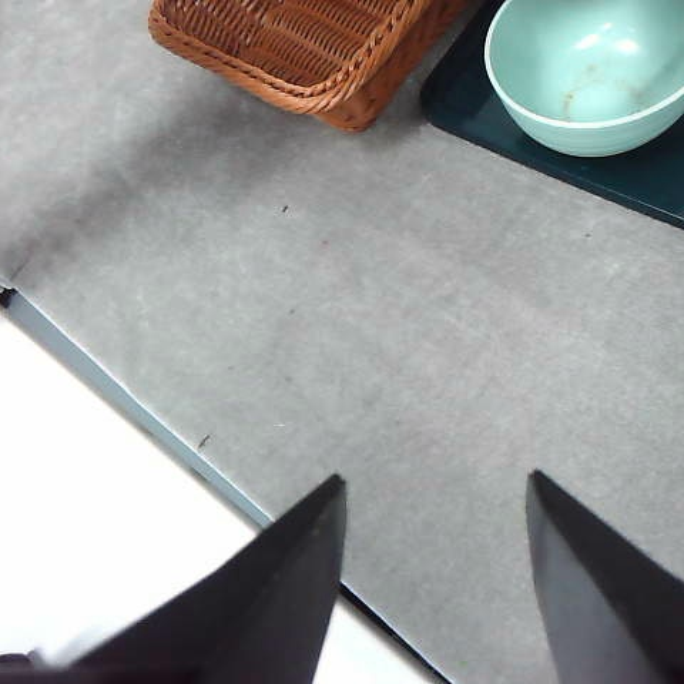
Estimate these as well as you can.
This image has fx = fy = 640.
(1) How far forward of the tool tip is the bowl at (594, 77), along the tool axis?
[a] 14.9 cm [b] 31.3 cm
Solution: [b]
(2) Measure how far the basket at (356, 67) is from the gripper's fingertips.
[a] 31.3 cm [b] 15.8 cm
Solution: [a]
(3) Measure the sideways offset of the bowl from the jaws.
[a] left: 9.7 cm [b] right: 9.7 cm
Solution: [b]
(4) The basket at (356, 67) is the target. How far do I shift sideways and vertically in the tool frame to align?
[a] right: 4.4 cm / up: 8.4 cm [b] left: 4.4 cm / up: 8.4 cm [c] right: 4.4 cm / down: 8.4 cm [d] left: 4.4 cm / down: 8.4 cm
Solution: [b]
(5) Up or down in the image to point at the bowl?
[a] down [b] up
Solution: [b]
